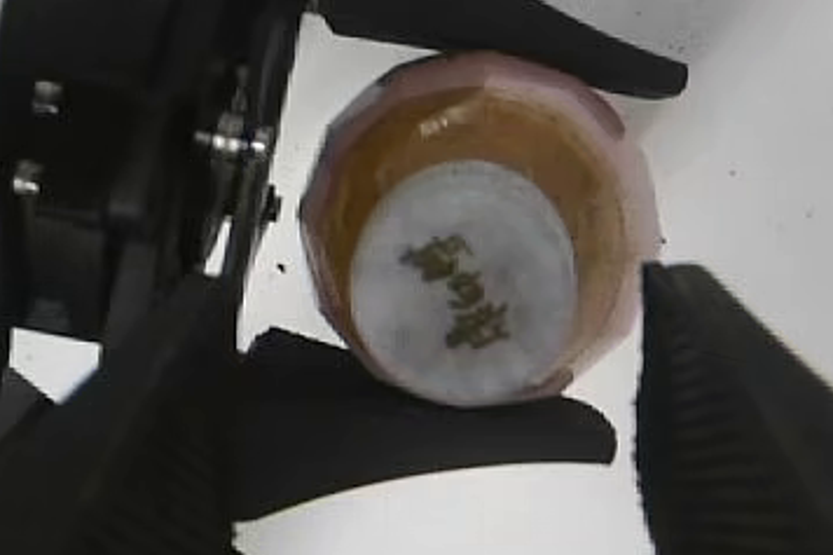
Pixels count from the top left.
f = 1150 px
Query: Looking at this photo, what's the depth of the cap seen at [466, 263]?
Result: 13.8 cm.
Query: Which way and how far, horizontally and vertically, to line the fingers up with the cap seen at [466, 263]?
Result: Right by 0.3 cm and up by 0.0 cm.
